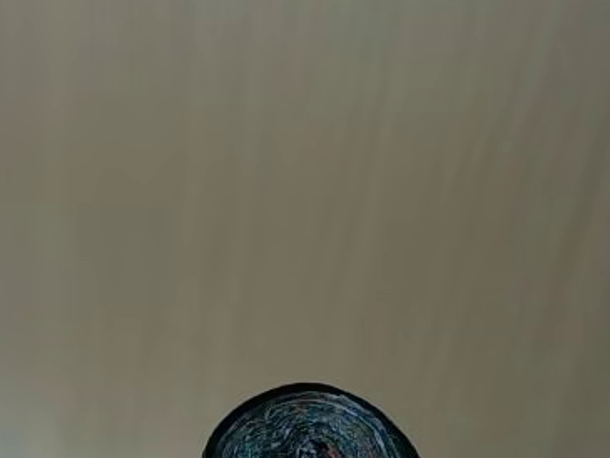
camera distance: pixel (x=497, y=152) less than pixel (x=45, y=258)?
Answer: Yes
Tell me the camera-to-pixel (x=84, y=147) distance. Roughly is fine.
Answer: 42 cm
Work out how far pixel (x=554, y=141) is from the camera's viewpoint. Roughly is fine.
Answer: 38 cm
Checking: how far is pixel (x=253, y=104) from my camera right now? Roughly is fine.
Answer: 40 cm
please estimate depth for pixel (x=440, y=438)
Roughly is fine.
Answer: 44 cm
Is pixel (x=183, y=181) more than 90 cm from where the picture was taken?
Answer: No
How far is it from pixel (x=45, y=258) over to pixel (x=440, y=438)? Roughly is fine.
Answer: 30 cm
